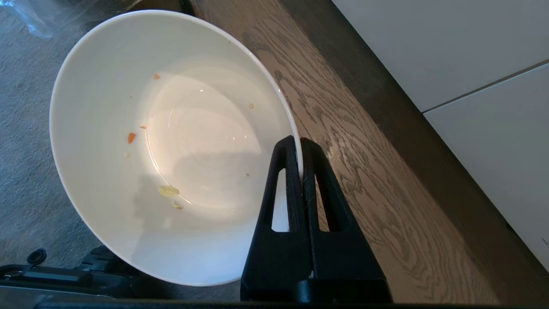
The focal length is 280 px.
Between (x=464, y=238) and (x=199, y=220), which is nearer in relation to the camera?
(x=199, y=220)

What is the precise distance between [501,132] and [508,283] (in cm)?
45.2

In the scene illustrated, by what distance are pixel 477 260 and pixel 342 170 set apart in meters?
0.38

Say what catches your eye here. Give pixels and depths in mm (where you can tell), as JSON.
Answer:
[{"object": "dish", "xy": [128, 171]}, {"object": "oak-grain floorboards", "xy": [364, 180], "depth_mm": 649}, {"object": "white cabinet", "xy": [450, 64], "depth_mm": 412}]

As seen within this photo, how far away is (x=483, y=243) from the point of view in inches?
25.39

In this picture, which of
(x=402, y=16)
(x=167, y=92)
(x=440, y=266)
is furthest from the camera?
(x=440, y=266)

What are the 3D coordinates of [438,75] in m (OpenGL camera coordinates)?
(0.268, 0.131, -0.447)

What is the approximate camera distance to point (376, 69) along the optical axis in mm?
669

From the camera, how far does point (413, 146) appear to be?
0.66 m

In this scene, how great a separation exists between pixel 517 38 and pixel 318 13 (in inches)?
18.23

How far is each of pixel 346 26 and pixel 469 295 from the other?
0.70 metres

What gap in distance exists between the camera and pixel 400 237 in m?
0.64

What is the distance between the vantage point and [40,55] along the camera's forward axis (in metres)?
0.67

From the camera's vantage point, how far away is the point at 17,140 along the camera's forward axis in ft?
2.13

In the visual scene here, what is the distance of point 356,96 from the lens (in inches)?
26.17

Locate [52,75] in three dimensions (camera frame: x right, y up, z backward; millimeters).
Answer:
(-531, 195, -662)

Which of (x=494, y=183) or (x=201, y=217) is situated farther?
(x=494, y=183)

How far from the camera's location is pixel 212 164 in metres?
0.18
